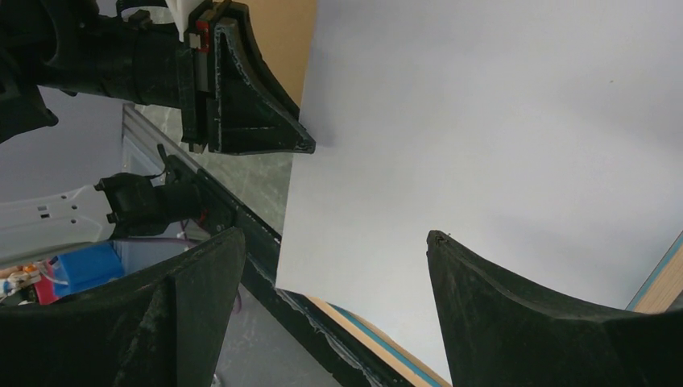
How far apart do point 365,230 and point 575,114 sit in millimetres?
225

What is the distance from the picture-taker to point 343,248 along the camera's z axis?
0.415m

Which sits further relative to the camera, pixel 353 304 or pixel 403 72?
pixel 353 304

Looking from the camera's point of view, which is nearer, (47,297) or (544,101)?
(544,101)

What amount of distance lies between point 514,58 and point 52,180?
824mm

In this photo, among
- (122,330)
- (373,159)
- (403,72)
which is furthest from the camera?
(373,159)

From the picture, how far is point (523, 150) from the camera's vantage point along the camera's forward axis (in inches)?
10.96

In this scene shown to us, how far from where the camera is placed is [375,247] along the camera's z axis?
38.5 centimetres

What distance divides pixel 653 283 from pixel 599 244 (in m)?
0.039

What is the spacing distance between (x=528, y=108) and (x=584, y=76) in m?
0.041

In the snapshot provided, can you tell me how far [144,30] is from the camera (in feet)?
0.792

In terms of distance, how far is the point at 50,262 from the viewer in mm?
867

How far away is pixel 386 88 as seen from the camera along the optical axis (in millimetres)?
343

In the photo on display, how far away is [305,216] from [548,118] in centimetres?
28.6

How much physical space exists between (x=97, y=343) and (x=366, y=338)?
14.16 inches

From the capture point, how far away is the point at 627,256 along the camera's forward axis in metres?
0.249

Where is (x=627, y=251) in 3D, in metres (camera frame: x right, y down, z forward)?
(0.201, 0.043, 0.248)

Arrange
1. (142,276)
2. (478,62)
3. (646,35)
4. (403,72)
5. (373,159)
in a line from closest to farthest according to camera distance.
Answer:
(142,276) → (646,35) → (478,62) → (403,72) → (373,159)

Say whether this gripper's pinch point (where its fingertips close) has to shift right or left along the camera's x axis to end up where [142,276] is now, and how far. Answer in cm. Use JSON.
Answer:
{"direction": "left", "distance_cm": 4.8}

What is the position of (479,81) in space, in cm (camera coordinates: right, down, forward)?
(11.0, -9.1, 28.9)

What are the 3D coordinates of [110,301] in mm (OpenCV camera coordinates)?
(-49, 23, 72)

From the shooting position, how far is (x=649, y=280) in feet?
0.796

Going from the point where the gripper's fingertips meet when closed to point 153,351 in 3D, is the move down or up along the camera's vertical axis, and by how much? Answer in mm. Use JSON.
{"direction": "down", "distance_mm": 19}

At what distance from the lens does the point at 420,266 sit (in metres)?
0.356

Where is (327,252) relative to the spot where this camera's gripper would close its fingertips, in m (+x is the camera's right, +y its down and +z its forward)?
(-0.020, 0.056, 0.282)

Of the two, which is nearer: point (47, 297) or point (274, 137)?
point (274, 137)

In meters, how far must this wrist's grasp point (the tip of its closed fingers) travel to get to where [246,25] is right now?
0.194
